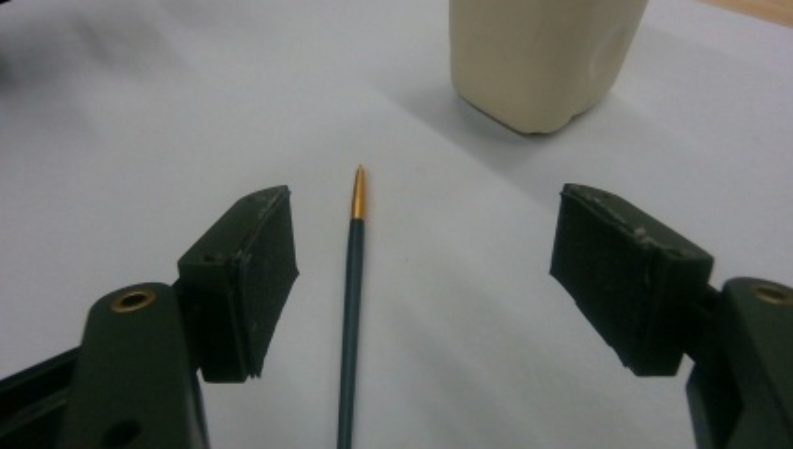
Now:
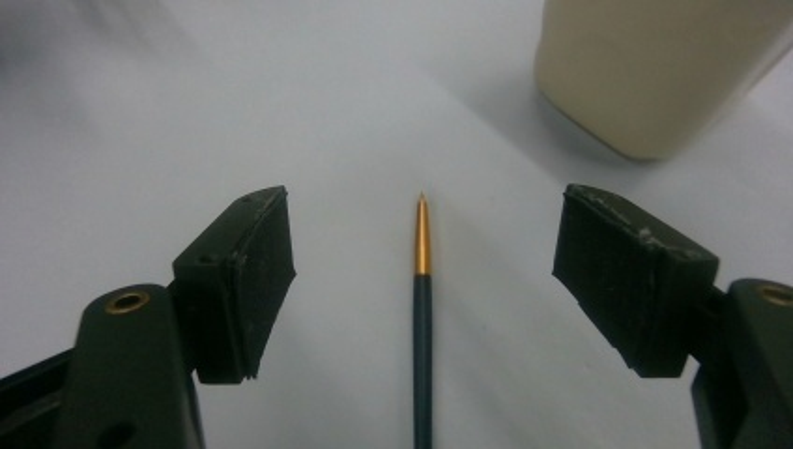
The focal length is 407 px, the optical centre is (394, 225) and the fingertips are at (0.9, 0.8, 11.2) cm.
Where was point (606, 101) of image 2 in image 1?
[499, 88]
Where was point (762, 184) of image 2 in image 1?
[627, 151]
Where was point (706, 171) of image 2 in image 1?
[584, 143]
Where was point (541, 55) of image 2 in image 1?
[453, 58]
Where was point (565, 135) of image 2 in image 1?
[479, 124]
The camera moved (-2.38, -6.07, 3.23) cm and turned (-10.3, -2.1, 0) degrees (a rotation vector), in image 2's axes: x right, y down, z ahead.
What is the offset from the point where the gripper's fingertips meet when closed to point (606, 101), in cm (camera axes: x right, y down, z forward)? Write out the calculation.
Same point in image 1: (499, 88)
Lens distortion: small
With the camera's turn undone = (499, 88) rotated by (10.3, 2.1, 0) degrees = (525, -2)
Shift in y = -2 − 101 = -103 px
Pixels from centre = -2 − 225 = -227 px
Depth = (focal length × move down − pixels from centre × move ahead) ÷ shift = (407 × (-6.07) − (-227) × 3.23) ÷ (-103) = (-2470.49 − (-733.21)) ÷ (-103) = -1737.28 ÷ (-103) = 16.9 cm
Right of the camera = (x − centre x) × depth ÷ focal length = (606 − 394) × 16.9 ÷ 407 = 8.8 cm
Down from the camera = (y − centre y) × depth ÷ focal length = (101 − 225) × 16.9 ÷ 407 = -5.1 cm
Offset = (right, down, depth) − fingertips = (8.8, -5.1, 16.9) − (0.9, 0.8, 11.2) = (7.9, -5.9, 5.7) cm
If I closed now, would that point be between the fingertips? no
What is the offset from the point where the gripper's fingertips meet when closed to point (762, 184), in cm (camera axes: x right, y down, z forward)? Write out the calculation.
Same point in image 1: (627, 151)
Lens distortion: small
With the camera's turn undone = (627, 151) rotated by (10.3, 2.1, 0) degrees = (660, 69)
Shift in y = 69 − 184 = -115 px
Pixels from centre = 69 − 225 = -156 px
Depth = (focal length × move down − pixels from centre × move ahead) ÷ shift = (407 × (-6.07) − (-156) × 3.23) ÷ (-115) = (-2470.49 − (-503.88)) ÷ (-115) = -1966.61 ÷ (-115) = 17.1 cm
Right of the camera ≈ 15.6 cm
Down from the camera ≈ -1.8 cm
Offset = (right, down, depth) − fingertips = (15.6, -1.8, 17.1) − (0.9, 0.8, 11.2) = (14.7, -2.6, 5.9) cm
If I closed now, would that point be between the fingertips? no
